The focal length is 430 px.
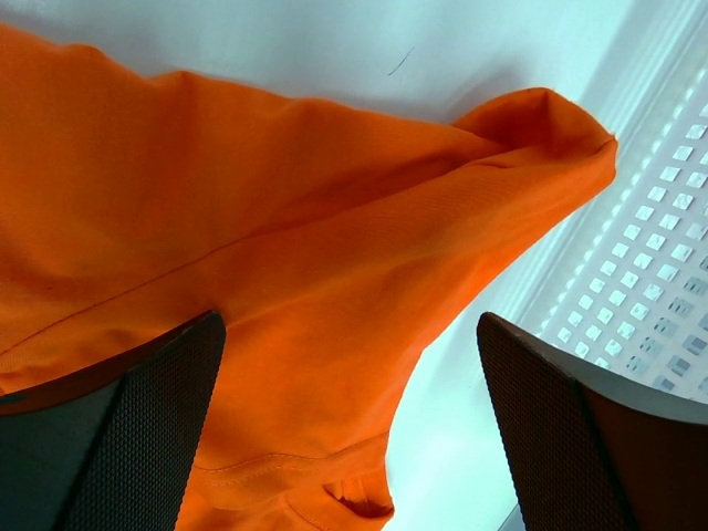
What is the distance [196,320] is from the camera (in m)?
0.128

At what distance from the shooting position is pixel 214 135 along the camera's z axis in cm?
12.3

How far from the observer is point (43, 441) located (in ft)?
0.208

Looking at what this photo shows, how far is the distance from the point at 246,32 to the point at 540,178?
102 millimetres

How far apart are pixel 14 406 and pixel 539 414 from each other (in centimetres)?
10.0

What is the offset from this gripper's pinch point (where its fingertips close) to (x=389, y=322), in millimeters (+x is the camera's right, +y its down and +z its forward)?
(16, 4, 19)

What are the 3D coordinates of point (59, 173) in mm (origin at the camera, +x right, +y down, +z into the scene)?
(-77, -24, 111)

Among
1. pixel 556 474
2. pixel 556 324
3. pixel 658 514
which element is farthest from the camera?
pixel 556 324

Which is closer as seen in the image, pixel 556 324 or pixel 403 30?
pixel 403 30

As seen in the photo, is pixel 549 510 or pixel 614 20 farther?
pixel 614 20

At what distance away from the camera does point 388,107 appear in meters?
0.152

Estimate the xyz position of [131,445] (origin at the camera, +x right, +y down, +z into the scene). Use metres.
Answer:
(-0.046, 0.037, 0.087)

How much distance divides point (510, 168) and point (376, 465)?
0.165 m

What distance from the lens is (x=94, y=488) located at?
7.5 cm

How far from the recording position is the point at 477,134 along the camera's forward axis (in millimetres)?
162

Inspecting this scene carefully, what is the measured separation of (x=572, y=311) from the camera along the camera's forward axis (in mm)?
230

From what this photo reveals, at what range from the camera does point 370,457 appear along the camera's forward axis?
221 mm

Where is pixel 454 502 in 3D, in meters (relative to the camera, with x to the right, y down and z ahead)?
(0.074, 0.179, 0.323)

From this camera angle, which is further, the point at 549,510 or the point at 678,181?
the point at 678,181

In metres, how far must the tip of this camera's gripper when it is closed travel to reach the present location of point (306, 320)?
0.019

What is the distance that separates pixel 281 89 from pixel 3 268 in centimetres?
9.3

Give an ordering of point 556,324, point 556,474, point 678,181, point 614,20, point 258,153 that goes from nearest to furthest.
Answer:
point 556,474, point 258,153, point 614,20, point 678,181, point 556,324

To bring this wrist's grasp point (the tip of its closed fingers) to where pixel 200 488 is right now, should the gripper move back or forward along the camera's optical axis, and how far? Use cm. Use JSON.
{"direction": "forward", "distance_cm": 1.9}

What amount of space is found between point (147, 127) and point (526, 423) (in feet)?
0.409

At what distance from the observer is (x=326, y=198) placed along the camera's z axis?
5.83 inches

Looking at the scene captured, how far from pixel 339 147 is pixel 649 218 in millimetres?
162

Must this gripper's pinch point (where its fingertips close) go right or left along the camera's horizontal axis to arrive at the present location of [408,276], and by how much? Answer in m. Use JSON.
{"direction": "right", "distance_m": 0.022}
